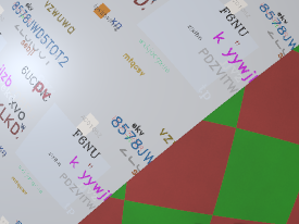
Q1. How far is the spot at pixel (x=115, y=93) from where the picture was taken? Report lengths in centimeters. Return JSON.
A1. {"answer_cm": 11.4}

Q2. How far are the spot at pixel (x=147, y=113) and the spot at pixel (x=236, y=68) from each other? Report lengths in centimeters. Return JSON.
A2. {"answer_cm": 5.0}

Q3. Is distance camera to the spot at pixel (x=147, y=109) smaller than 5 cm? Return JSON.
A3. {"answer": false}

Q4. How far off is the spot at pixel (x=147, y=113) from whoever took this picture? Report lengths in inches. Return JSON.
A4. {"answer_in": 4.4}

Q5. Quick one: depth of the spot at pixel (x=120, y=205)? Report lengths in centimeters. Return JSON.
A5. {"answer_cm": 11.7}

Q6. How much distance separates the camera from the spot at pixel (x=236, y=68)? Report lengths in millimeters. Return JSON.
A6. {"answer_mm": 108}

